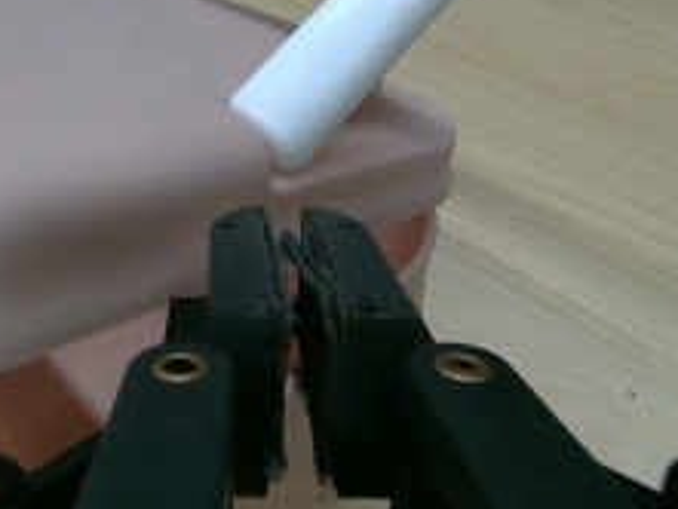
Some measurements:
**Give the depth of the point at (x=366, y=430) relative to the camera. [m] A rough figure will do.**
The point at (x=366, y=430) appears at a camera distance of 0.08 m.

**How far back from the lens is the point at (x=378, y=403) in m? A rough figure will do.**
Along the camera's viewing axis, the point at (x=378, y=403) is 0.08 m out.

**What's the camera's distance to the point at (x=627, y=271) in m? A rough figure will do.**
From the viewpoint of this photo, the point at (x=627, y=271) is 0.33 m away.

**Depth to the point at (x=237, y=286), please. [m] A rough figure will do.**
From the viewpoint of this photo, the point at (x=237, y=286) is 0.08 m away.

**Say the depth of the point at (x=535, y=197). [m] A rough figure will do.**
The camera sees the point at (x=535, y=197) at a depth of 0.35 m.

